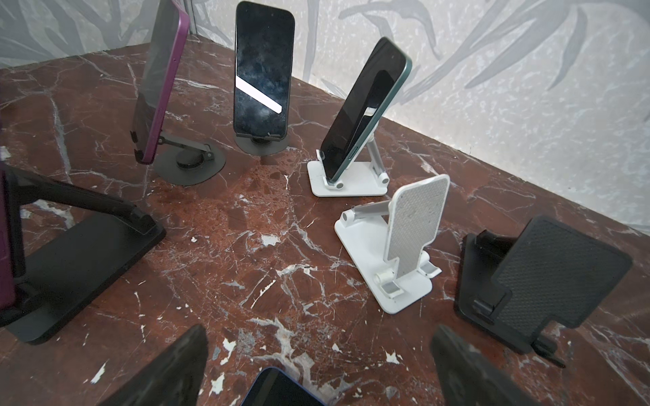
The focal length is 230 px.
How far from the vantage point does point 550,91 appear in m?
0.37

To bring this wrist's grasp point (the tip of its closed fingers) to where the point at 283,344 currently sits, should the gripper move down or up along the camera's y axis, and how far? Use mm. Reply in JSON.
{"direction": "down", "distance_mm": 60}

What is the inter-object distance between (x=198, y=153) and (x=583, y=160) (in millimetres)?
626

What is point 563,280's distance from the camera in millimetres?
185

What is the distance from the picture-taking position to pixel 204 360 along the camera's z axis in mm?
92

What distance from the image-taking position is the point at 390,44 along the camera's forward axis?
0.23 metres

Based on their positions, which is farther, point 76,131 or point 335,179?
point 76,131

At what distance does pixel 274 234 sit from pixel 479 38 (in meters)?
0.45

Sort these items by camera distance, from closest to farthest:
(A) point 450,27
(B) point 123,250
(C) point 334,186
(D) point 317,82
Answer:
(B) point 123,250 → (C) point 334,186 → (A) point 450,27 → (D) point 317,82

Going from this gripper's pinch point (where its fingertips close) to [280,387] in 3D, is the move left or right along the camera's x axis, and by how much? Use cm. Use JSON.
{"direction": "left", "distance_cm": 2.8}

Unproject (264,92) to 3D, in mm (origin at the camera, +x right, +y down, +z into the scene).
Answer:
(-70, -137, 300)

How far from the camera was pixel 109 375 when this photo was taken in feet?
0.54

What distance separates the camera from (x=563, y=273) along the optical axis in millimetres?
184

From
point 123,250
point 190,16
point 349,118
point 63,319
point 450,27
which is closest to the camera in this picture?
point 63,319

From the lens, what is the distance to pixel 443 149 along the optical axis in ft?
1.44

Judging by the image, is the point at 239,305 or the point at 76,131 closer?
the point at 239,305

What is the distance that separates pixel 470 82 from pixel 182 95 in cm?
52.2

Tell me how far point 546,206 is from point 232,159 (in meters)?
0.51

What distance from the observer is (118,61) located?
0.46m

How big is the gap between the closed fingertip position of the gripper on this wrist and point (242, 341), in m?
0.13

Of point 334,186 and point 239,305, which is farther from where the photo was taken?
point 334,186

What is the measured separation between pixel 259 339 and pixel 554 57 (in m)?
0.54

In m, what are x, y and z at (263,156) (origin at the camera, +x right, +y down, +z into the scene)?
(-0.081, -0.067, 0.342)

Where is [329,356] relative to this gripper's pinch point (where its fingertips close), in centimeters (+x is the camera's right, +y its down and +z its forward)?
(0.9, 6.9, 9.8)

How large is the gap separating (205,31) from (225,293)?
730 millimetres

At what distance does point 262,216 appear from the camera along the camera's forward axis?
273 millimetres

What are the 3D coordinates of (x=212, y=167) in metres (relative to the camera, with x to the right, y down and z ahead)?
(-0.142, -0.046, 0.309)
